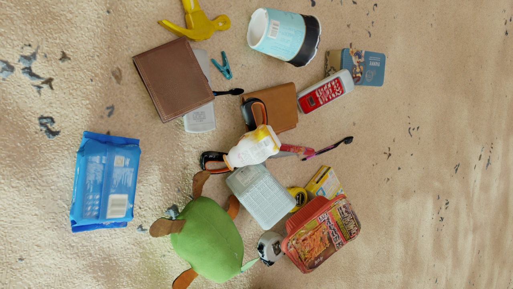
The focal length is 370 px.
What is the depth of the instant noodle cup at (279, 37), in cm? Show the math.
Edge pixels: (247, 29), (319, 41)
Real size ~ 14.7 cm
Apparent size = sqrt((319 - 247)**2 + (41 - 29)**2) = 73 px
Distance from the camera = focal length * real size / apparent size = 370 * 14.7 / 73 = 74.5 cm
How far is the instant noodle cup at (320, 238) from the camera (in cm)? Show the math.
Edge pixels: (285, 253), (350, 203)
Real size ~ 19.3 cm
Apparent size = sqrt((350 - 285)**2 + (253 - 203)**2) = 82 px
Distance from the camera = focal length * real size / apparent size = 370 * 19.3 / 82 = 87.1 cm
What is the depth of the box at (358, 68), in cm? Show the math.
Edge pixels: (324, 62), (385, 70)
Real size ~ 15.2 cm
Apparent size = sqrt((385 - 324)**2 + (70 - 62)**2) = 62 px
Distance from the camera = focal length * real size / apparent size = 370 * 15.2 / 62 = 90.7 cm
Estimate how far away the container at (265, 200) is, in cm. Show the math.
Edge pixels: (238, 168), (281, 218)
Real size ~ 13.4 cm
Apparent size = sqrt((281 - 238)**2 + (218 - 168)**2) = 66 px
Distance from the camera = focal length * real size / apparent size = 370 * 13.4 / 66 = 75.1 cm
